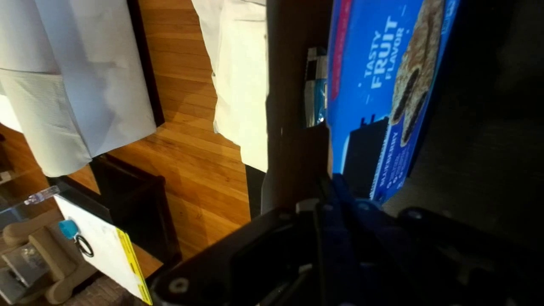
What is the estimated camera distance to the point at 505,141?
0.263 m

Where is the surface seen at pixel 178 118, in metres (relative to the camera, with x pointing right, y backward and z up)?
(-0.559, -1.823, 0.216)

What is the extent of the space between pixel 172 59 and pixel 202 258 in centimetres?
170.9

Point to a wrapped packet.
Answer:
(315,87)

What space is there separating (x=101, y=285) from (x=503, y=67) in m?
4.780

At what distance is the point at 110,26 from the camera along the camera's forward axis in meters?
1.483

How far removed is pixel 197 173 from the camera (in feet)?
6.384

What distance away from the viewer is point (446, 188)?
310mm

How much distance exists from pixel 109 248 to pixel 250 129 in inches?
88.07

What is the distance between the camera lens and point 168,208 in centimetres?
236.1

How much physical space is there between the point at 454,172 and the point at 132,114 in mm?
1701

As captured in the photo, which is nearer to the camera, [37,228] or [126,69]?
[126,69]

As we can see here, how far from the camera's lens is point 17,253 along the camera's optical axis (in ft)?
12.201

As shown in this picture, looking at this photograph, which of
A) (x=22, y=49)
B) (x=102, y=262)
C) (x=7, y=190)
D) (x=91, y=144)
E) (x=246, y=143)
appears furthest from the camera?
(x=7, y=190)

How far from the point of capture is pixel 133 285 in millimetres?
2201

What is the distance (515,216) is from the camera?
0.284 m

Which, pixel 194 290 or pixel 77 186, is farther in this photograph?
pixel 77 186

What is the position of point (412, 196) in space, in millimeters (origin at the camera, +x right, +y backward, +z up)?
(148, -334, -44)
